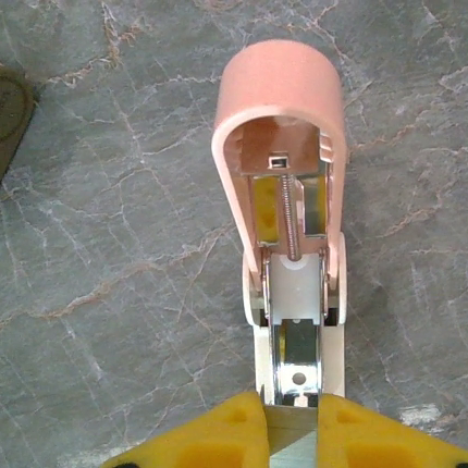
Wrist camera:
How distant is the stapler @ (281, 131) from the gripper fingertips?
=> I estimate 6.1 cm.
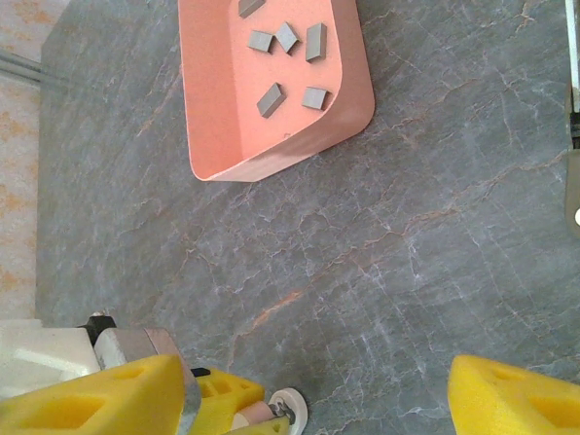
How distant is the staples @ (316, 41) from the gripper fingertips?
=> I estimate 21.8 cm.
